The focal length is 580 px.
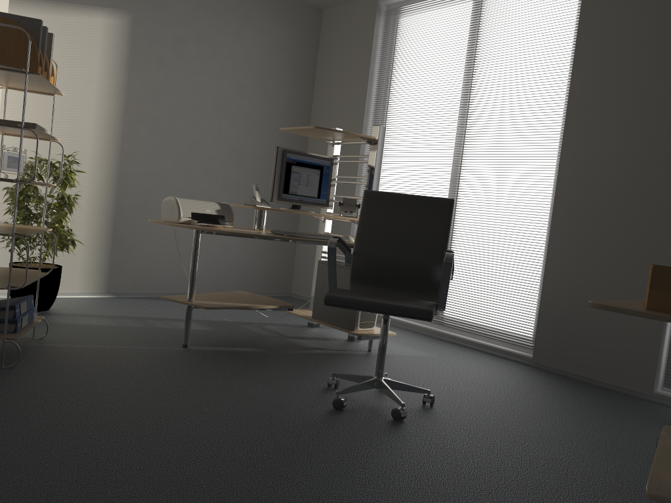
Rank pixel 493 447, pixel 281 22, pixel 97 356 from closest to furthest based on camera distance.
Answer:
pixel 493 447
pixel 97 356
pixel 281 22

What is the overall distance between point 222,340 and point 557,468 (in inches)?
87.3

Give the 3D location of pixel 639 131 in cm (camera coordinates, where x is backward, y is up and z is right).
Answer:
(-363, 75, 190)

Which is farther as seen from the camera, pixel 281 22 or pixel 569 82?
pixel 281 22

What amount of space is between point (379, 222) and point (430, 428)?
108cm

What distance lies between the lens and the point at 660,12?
11.7ft

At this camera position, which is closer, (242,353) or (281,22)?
(242,353)

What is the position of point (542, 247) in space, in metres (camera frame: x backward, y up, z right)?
(-4.28, 0.03, 1.52)

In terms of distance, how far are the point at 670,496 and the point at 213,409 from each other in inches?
67.4

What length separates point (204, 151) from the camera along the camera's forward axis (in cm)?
530

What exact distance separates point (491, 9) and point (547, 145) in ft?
4.15

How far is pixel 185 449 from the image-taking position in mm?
2058

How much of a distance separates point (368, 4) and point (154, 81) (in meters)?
2.13

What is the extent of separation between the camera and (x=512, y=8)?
4450 mm

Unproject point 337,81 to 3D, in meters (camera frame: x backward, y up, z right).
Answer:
(-5.78, 1.69, 0.02)

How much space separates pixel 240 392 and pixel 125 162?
2828 millimetres

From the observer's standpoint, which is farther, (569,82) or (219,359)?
(569,82)

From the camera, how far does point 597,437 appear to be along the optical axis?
107 inches

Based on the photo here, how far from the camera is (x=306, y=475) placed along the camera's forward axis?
1968 millimetres

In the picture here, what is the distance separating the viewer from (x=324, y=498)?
71.7 inches

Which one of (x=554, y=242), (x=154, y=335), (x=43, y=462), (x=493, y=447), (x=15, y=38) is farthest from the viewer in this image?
(x=554, y=242)

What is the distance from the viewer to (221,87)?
210 inches

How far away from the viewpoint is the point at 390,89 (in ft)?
17.5
